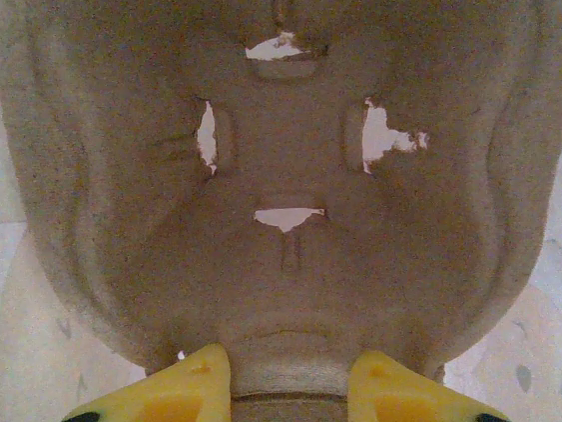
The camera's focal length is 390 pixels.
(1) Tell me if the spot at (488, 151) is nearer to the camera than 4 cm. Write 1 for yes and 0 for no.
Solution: 0
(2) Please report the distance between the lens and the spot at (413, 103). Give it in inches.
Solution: The z-distance from the camera to the spot at (413, 103) is 3.9 in.
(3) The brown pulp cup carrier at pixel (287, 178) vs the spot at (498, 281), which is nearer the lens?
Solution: Between the spot at (498, 281) and the brown pulp cup carrier at pixel (287, 178), the nearer to the camera turns out to be the spot at (498, 281).
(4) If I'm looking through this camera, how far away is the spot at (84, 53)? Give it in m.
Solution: The spot at (84, 53) has a depth from the camera of 0.080 m.
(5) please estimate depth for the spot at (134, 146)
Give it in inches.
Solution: Along the camera's viewing axis, the spot at (134, 146) is 3.6 in out.
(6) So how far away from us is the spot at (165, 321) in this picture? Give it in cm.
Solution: The z-distance from the camera to the spot at (165, 321) is 8.9 cm.
